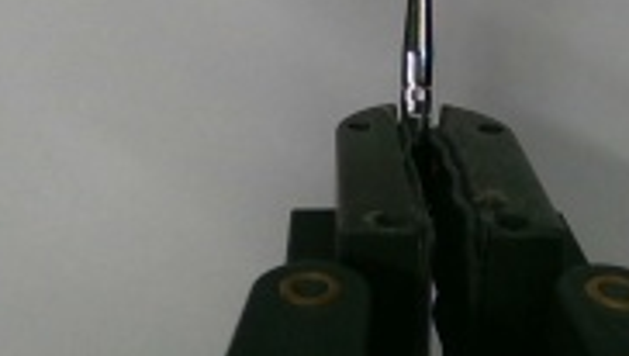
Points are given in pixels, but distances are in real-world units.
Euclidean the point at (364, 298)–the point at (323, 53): 3 inches.
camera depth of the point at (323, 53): 5 inches.
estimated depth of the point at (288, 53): 5 inches.
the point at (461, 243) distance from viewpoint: 3 inches.
